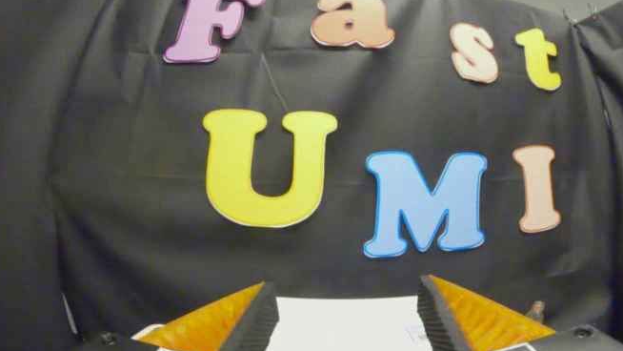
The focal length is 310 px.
I'd like to know the distance between pixel [524, 158] and pixel [122, 287]. (Unit: mm)
=> 1276 mm
Pixel [297, 201] is less than 400 mm from camera, true?
=> No
How far would I have to move to get from pixel [515, 246] to pixel [583, 161] in a straight line? (Unit: mm)
=> 452 mm
